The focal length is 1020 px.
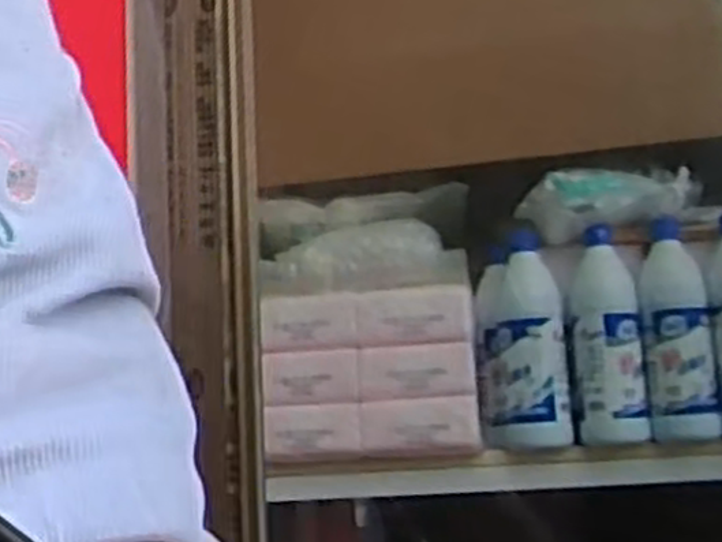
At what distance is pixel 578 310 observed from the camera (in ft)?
3.412

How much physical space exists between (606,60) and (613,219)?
0.315 meters

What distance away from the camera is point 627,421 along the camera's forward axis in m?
0.993

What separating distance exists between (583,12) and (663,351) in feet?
1.896

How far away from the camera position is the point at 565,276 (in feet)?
3.464

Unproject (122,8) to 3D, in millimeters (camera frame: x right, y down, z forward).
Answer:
(-209, -229, 889)

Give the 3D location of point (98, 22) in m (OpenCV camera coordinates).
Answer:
(-0.229, -0.217, 0.888)

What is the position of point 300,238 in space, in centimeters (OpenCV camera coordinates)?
(-6.7, -3.7, 114.6)

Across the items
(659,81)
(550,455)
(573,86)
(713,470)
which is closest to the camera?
(713,470)

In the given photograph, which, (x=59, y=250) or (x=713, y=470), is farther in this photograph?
(x=713, y=470)

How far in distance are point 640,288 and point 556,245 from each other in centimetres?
10.5

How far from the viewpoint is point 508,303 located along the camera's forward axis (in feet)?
3.515

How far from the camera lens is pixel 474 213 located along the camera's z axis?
3.836 feet

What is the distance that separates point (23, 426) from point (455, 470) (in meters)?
0.848

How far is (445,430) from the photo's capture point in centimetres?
102.8

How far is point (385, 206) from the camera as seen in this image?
114.4 centimetres

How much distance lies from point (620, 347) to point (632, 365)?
0.021 metres

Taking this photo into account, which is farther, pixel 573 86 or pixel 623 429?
pixel 573 86

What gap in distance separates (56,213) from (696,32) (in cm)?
102.2

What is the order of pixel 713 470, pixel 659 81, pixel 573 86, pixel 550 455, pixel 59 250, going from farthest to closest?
pixel 573 86 > pixel 659 81 > pixel 550 455 > pixel 713 470 > pixel 59 250

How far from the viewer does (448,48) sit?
5.443 feet

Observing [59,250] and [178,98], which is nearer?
[59,250]

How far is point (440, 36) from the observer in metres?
1.675
